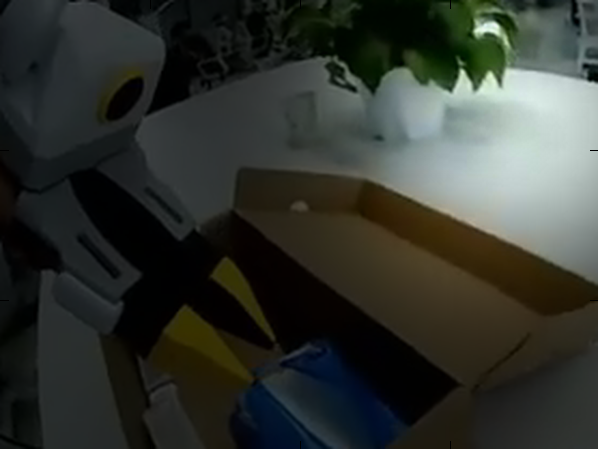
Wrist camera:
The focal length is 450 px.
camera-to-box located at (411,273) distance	336 millimetres.
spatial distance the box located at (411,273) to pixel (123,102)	242 millimetres.
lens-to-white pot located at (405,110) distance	699 millimetres.
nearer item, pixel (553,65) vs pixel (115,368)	Pixel (115,368).
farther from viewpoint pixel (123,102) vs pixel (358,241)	Pixel (358,241).
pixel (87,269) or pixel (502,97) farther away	Pixel (502,97).
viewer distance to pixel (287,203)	453 millimetres.
